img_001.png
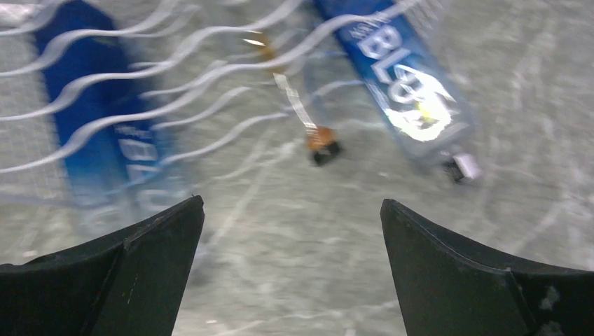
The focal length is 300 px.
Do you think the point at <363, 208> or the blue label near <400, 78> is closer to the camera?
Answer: the blue label near <400, 78>
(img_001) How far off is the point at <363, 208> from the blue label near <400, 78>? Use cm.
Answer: about 12.7cm
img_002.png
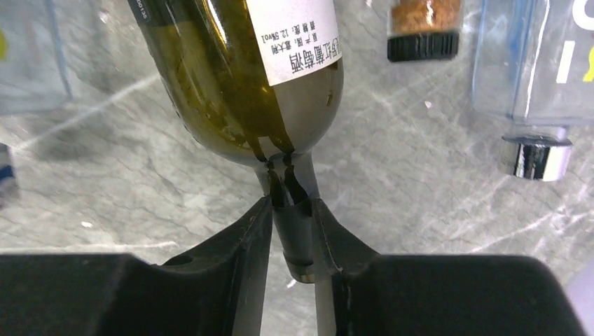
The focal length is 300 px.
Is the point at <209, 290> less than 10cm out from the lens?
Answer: yes
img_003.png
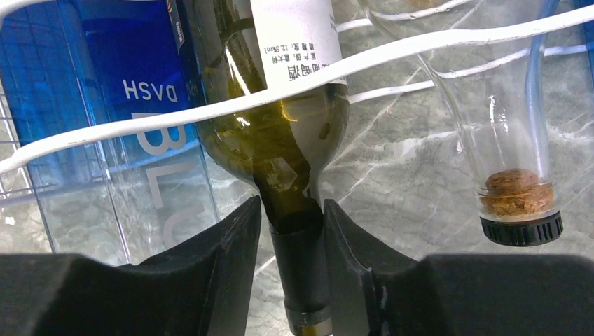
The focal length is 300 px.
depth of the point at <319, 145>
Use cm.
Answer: about 12.7cm
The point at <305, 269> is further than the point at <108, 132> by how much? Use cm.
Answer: about 5.3cm
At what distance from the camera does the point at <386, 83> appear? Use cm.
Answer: about 18.5cm
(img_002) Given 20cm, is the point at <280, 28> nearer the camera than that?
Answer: yes
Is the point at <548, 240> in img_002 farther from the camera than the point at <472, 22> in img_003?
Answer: yes
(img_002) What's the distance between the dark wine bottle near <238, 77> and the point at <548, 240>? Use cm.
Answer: about 31.8cm
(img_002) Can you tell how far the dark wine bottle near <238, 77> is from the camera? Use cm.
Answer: about 10.1cm
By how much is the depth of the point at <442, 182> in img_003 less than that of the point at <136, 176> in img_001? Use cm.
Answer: 7.0cm
